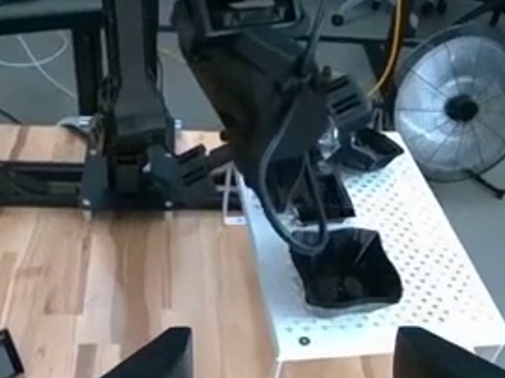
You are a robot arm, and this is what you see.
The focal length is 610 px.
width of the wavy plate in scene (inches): 3.3
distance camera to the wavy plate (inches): 22.4
